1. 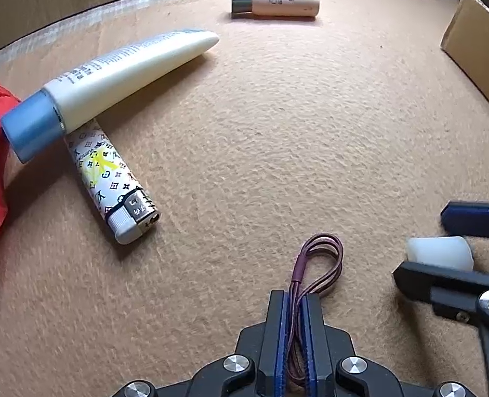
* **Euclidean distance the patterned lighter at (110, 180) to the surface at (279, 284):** 0.091 metres
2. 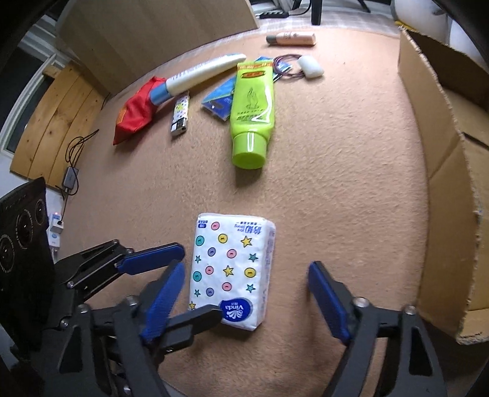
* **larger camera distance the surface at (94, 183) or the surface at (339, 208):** The surface at (94, 183)
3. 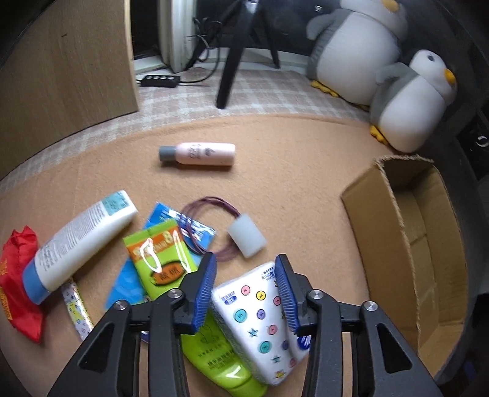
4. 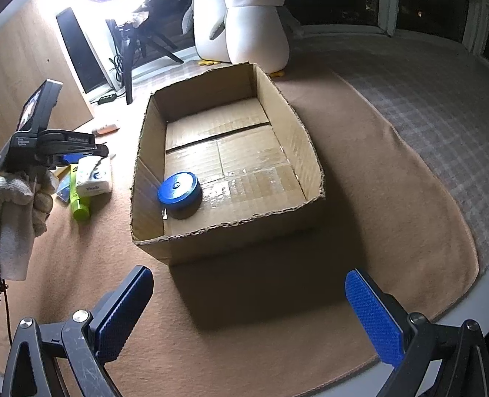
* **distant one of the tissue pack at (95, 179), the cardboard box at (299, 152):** The tissue pack
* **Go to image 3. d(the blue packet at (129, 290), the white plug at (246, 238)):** 0.103 metres
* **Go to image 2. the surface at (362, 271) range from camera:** 0.104 metres
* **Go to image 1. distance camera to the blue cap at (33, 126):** 0.130 metres
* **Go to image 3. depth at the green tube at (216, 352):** 0.100 metres
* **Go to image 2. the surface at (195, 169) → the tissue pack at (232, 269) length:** 0.115 metres
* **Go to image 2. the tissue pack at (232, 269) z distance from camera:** 0.113 metres
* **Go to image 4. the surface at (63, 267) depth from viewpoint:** 0.241 metres
